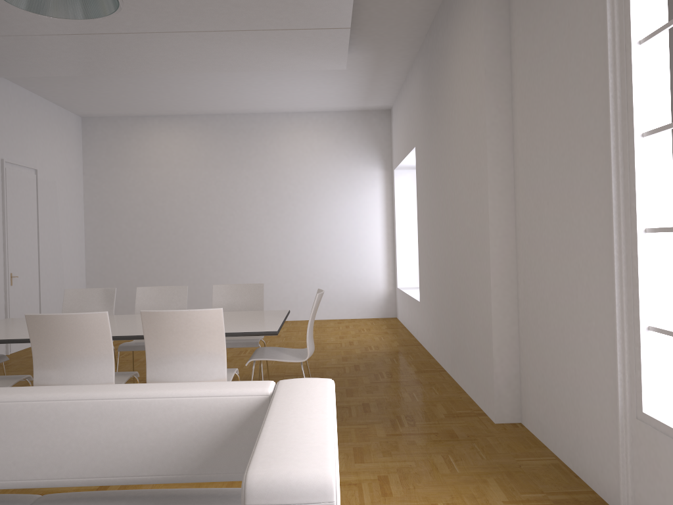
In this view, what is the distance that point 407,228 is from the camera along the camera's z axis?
31.4 feet

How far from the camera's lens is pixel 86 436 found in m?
1.70

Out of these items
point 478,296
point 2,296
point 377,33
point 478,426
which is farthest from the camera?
point 2,296

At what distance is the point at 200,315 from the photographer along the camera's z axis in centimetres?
334

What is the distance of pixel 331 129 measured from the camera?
9.81 metres

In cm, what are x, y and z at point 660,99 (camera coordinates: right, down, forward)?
(130, -56, 234)

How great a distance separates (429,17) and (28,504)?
5370 mm

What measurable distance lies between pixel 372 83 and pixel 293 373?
4330mm

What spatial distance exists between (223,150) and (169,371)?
682 centimetres

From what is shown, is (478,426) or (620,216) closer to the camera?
(620,216)

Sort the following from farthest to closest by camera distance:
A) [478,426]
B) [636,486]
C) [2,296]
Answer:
[2,296], [478,426], [636,486]

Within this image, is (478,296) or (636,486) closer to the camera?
(636,486)

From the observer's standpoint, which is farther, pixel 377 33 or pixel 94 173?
pixel 94 173

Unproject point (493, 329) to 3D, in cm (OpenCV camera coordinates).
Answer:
(109, 62, 404)

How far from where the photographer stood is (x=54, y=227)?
869cm

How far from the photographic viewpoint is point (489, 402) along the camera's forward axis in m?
4.18

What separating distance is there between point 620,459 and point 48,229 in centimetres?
811

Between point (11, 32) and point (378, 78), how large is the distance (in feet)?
14.4

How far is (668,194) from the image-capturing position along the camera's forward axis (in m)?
2.31

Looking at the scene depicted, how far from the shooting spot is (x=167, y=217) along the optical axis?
32.0ft

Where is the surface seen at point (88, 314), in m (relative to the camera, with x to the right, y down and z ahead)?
(-1.42, 0.42, 3.33)

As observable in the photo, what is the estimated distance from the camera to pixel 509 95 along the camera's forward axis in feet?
13.3

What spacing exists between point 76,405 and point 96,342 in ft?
5.88
